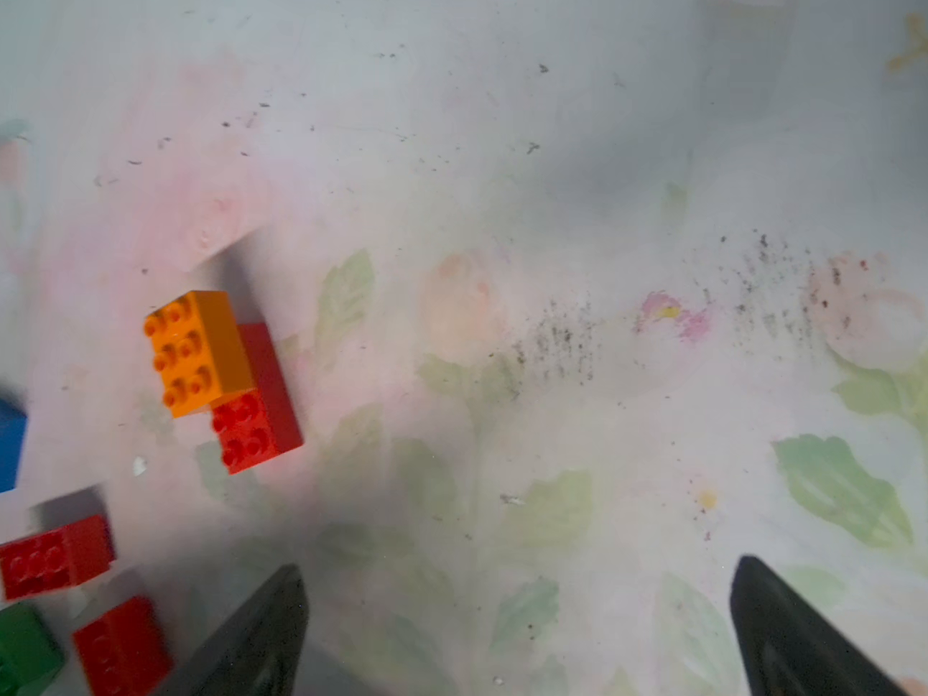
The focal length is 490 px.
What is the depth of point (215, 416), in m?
0.240
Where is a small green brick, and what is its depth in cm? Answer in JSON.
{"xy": [14, 655], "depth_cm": 29.2}
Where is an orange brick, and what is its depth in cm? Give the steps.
Pixel: (191, 329)
Edges: (181, 297), (213, 405)
Size in pixels = sqrt((213 - 181)**2 + (405 - 297)**2) = 113 px
Real size ~ 4.8 cm
Depth = focal length * real size / size in pixels = 490 * 4.8 / 113 = 20.8 cm
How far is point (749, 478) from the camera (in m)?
0.191
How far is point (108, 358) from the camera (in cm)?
29.4
